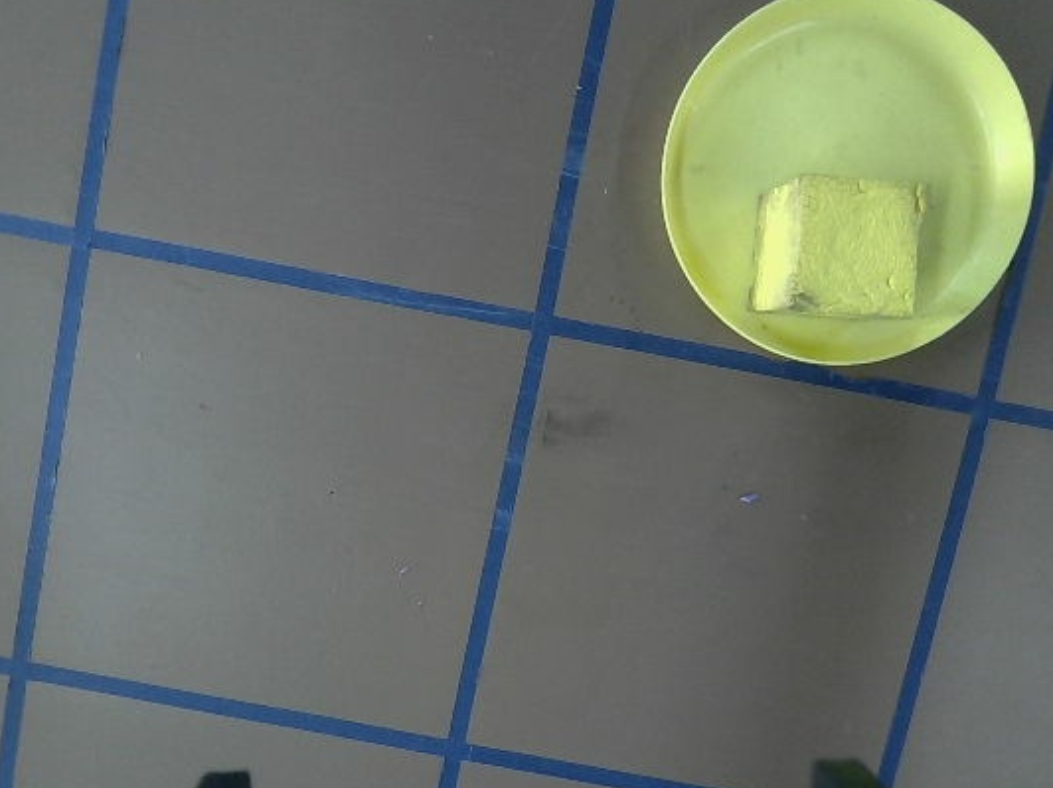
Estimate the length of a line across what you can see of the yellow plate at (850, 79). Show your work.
True size ~ 18.1 cm
Edge pixels: (662, 173), (1032, 173)
Apparent size = 1032 - 662 = 370 px
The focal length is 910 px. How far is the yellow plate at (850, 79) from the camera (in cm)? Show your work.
Depth = focal length * true size / apparent size = 910 * 18.1 / 370 = 44.5 cm
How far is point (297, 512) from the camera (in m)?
0.496
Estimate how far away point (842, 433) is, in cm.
48.7
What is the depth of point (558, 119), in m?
0.470
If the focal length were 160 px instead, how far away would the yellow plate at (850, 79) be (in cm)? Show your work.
Depth = focal length * true size / apparent size = 160 * 18.1 / 370 = 7.8 cm
